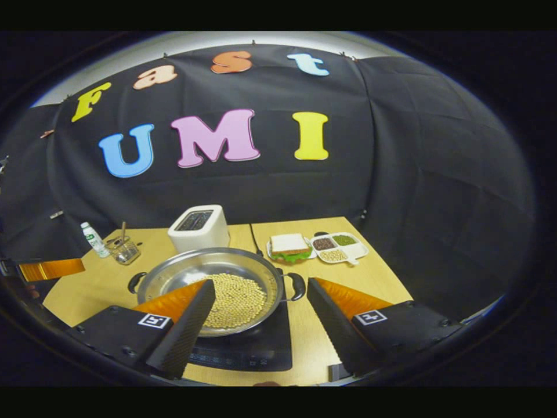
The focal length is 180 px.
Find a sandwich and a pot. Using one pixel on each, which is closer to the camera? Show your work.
Sandwich: at (289, 247), depth ~ 44.4 cm
Pot: at (199, 263), depth ~ 38.7 cm
Compare the depths: 38.7 < 44.4
Closer: pot
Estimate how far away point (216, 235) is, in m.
0.461
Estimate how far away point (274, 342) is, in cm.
21.9
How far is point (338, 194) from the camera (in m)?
0.750
